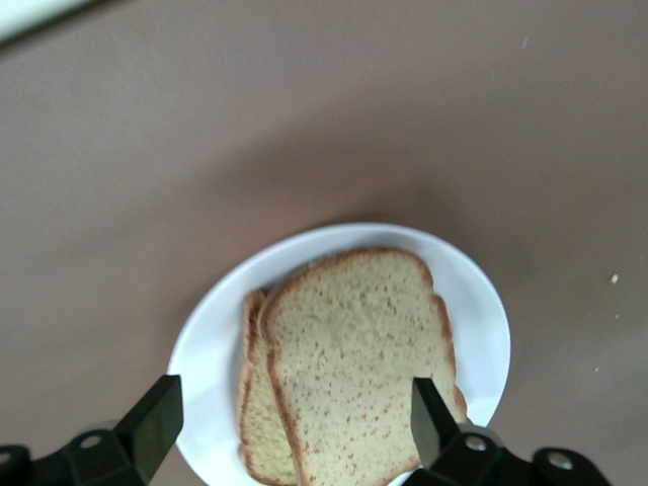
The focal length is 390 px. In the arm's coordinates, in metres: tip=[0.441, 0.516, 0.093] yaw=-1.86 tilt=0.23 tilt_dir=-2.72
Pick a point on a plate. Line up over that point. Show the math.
Plate: pixel (475, 305)
Where the gripper would land: (292, 338)
Error right in the picture: about 0.119 m
Error up in the picture: about -0.006 m, after correcting for the viewing angle (in raw pixels, the point is above the landing spot)
Picture right, in the arm's axes = (cos(yaw), sin(yaw)) = (cos(-1.86), sin(-1.86)) = (-0.285, -0.958)
Picture up, in the arm's axes = (-sin(yaw), cos(yaw)) = (0.958, -0.285)
Move = error right * picture right + error up * picture up = 0.119 * (-0.285, -0.958) + (-0.006) * (0.958, -0.285) = (-0.040, -0.112) m
New position = tip + move = (0.441, 0.516) + (-0.040, -0.112) = (0.401, 0.404) m
Distance to move = sqrt((-0.040)^2 + (-0.112)^2) = 0.119 m
Lined up already (within 0.02 m)? 0.119 >= 0.02, so no
